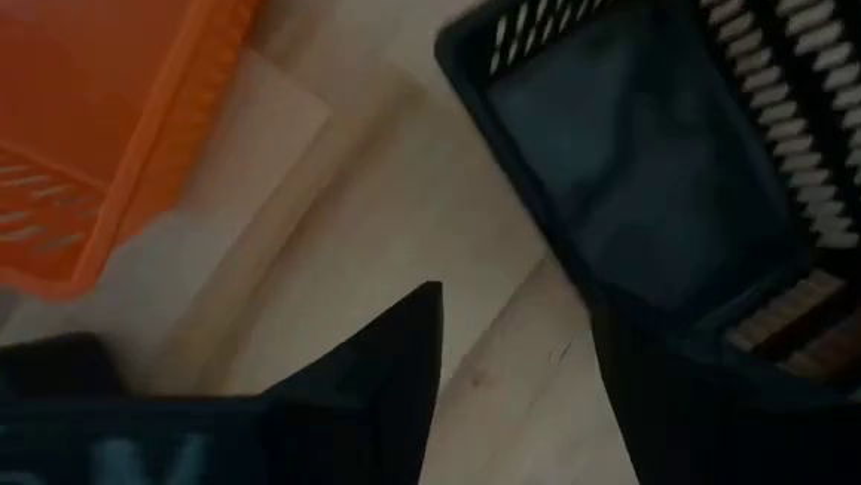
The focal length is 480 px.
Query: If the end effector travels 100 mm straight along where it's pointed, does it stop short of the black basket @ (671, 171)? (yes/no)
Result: no
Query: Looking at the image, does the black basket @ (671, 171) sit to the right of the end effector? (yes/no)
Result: yes
